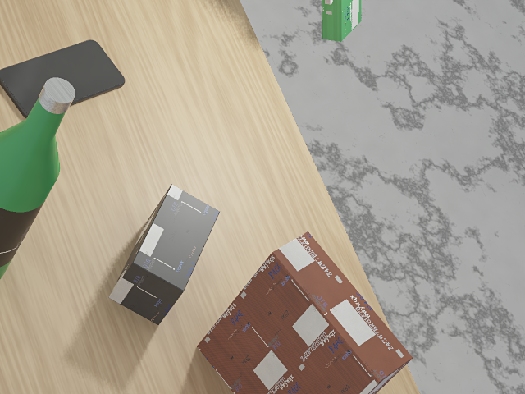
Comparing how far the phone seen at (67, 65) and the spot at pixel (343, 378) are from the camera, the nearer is the spot at pixel (343, 378).
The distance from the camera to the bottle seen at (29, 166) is 1.42 m.
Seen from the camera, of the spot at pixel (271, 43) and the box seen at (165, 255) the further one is the spot at pixel (271, 43).
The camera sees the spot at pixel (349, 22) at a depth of 1.97 m.
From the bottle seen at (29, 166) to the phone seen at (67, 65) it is 0.40 m.
